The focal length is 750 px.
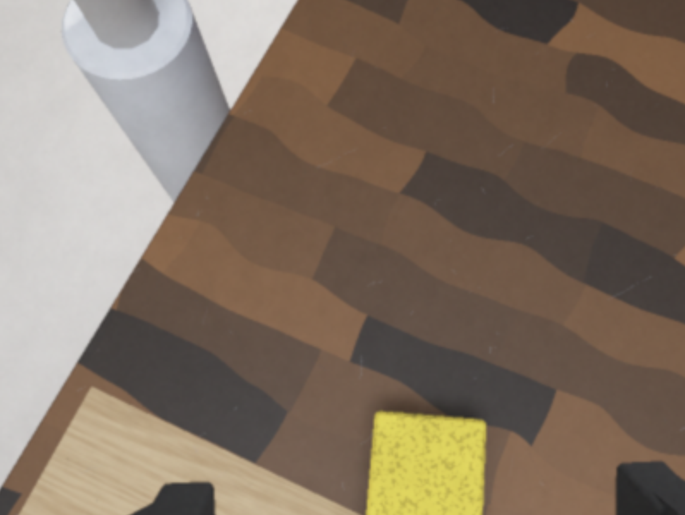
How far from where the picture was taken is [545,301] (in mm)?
477

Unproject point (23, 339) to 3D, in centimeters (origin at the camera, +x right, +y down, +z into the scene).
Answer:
(-58.0, 14.8, 141.1)

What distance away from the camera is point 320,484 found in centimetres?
45.1

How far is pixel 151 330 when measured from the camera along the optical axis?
48.3 centimetres

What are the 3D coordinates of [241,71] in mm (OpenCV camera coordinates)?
(-207, -383, 1557)

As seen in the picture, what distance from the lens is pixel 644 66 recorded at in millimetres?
524

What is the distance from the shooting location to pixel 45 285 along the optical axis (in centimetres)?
143.9

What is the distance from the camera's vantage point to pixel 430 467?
0.422 meters

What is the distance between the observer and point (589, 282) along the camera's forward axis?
48.0 centimetres

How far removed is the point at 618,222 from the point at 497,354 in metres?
0.123

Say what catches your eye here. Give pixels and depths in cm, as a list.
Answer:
- sponge [424,510]: 41.6 cm

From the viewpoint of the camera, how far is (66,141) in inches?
60.05

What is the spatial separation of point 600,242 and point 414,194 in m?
0.126
